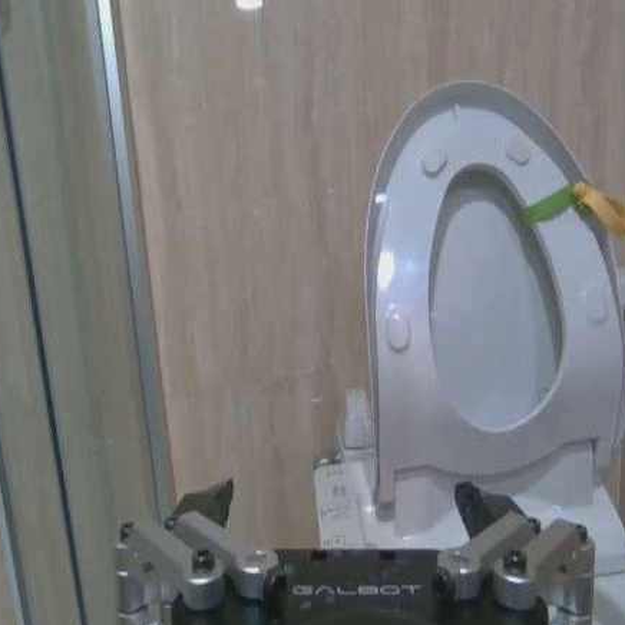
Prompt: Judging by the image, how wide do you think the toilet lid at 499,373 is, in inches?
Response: 14.6in

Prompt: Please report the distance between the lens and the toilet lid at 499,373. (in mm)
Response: 757mm

